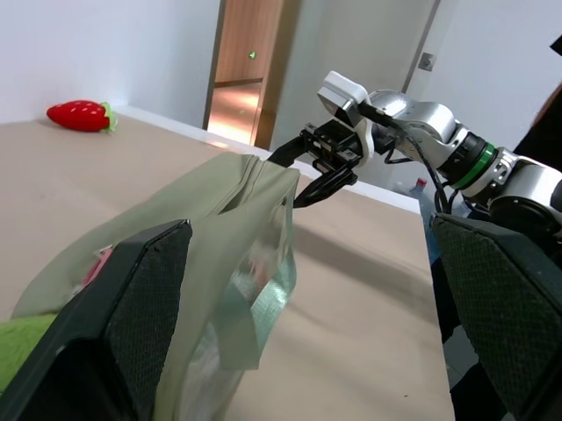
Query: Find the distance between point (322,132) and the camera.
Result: It's 14.9 inches away.
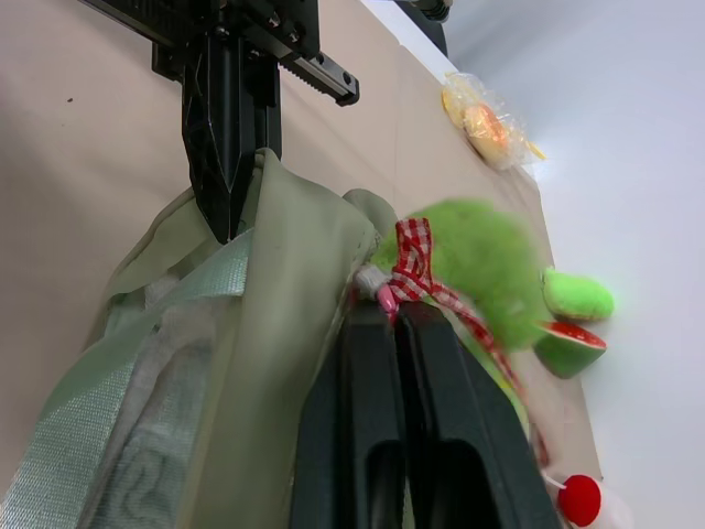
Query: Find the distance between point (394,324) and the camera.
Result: It's 3.5 inches away.
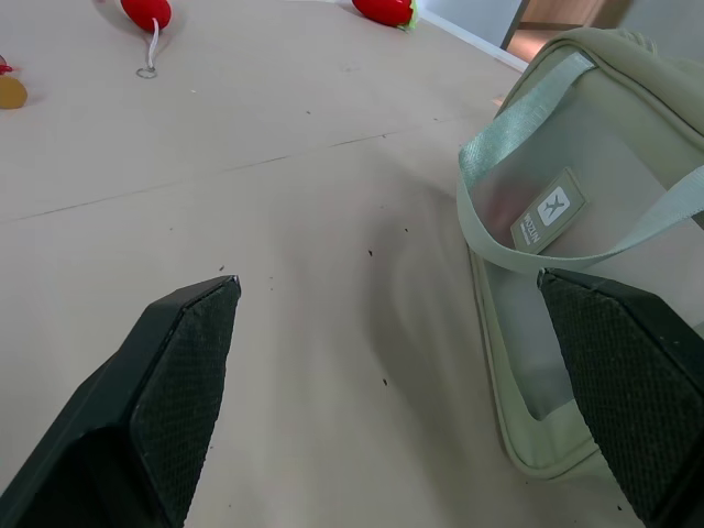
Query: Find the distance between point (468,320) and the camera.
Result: It's 10.5 inches away.
